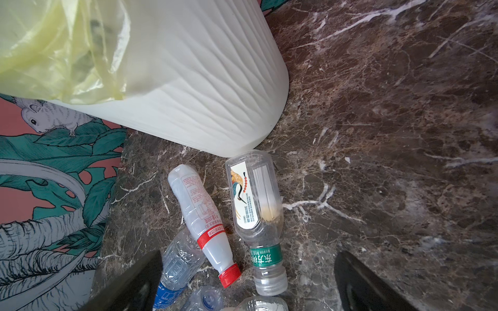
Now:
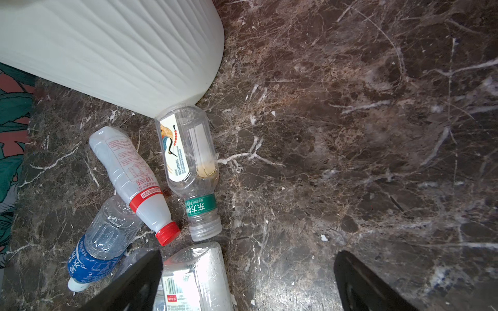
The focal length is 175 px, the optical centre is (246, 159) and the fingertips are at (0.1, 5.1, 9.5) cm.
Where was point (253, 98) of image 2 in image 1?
[321, 141]
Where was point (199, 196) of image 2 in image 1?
[266, 247]
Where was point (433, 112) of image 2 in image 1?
out of view
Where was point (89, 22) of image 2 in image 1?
[187, 93]
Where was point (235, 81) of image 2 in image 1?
[300, 123]
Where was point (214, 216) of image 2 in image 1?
[280, 269]
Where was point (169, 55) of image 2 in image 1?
[243, 108]
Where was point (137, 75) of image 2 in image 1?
[214, 127]
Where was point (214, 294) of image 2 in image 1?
out of view
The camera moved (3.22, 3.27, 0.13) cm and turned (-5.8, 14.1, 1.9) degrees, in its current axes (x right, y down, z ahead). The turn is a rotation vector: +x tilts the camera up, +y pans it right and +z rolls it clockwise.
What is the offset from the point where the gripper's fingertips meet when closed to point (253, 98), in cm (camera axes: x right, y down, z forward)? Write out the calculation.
Match in image 1: (321, 141)
Lens distortion: small, but non-square pixels can throw off triangulation
Depth by eye ~ 25.7 cm
Right of the camera ~ 0.9 cm
Down from the camera ~ -8.4 cm
Offset = (right, down, depth) - fingertips = (0.9, -8.4, 25.7) - (0.1, 5.1, 9.5) = (0.8, -13.5, 16.2) cm
Between the fingers? no
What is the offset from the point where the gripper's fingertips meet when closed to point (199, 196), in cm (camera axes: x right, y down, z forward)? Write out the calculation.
Match in image 1: (266, 247)
Lens distortion: small, but non-square pixels can throw off triangulation
Depth by eye ~ 21.6 cm
Right of the camera ~ -5.8 cm
Down from the camera ~ 4.3 cm
Offset = (right, down, depth) - fingertips = (-5.8, 4.3, 21.6) - (0.1, 5.1, 9.5) = (-5.9, -0.8, 12.1) cm
Between the fingers? no
